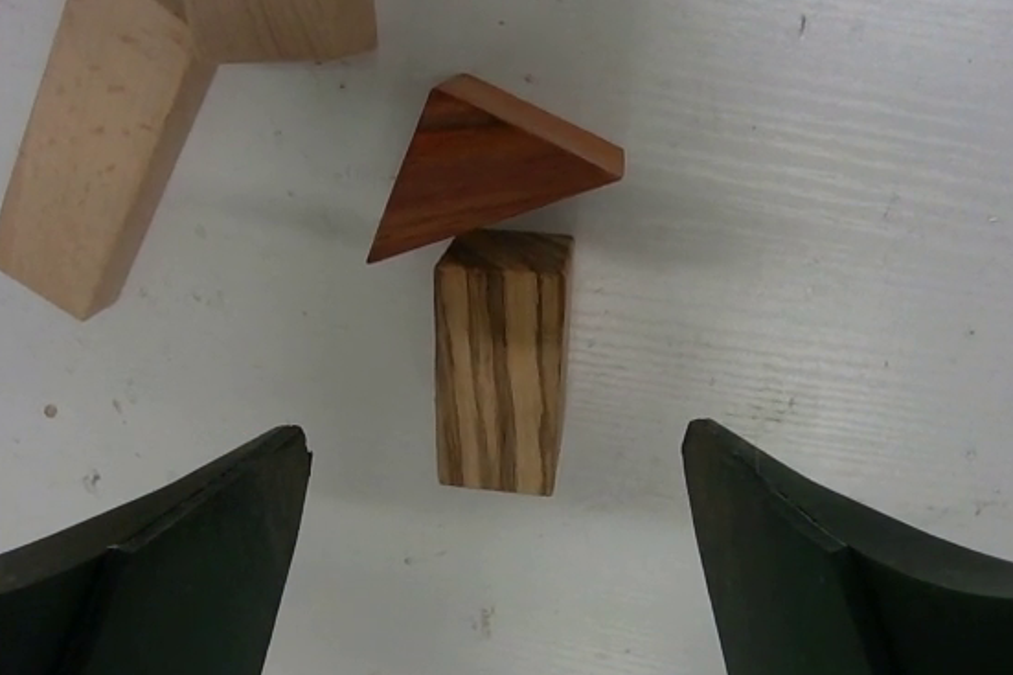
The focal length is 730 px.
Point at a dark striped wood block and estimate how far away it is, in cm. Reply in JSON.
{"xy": [502, 282], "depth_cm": 15.6}
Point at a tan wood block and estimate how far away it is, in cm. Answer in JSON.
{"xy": [122, 89], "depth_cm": 16.5}
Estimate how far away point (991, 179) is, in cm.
16.2
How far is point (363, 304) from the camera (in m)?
0.198
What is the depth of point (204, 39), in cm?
14.4
